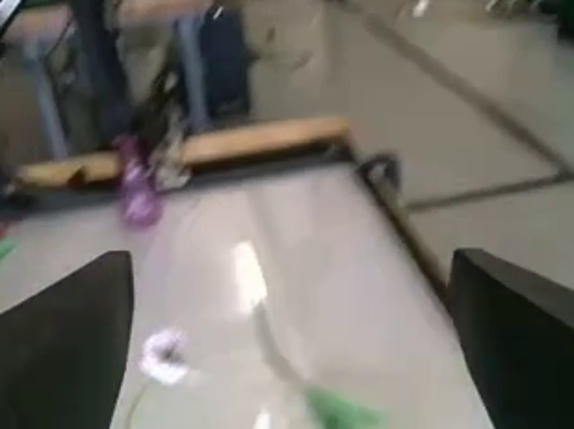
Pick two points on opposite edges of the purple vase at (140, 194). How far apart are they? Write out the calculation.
Actual size ≈ 14.2 cm
Opposite edges: (136, 139), (143, 227)
Size in pixels = √((143 - 136)² + (227 - 139)²) = 88 px
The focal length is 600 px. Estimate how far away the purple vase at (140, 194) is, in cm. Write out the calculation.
Distance = focal length · actual size / size in pixels = 600 · 14.2 / 88 = 96.8 cm
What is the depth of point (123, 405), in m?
0.67
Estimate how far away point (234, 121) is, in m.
3.12
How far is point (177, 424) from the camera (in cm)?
63.4
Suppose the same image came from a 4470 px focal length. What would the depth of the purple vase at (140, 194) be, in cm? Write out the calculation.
Distance = focal length · actual size / size in pixels = 4470 · 14.2 / 88 = 721.3 cm
